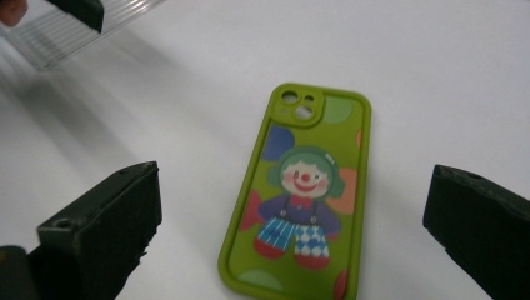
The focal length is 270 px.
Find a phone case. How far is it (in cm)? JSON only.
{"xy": [289, 258], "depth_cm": 14.8}
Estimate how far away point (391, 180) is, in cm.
17.8
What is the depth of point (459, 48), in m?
0.239
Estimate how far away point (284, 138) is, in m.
0.190
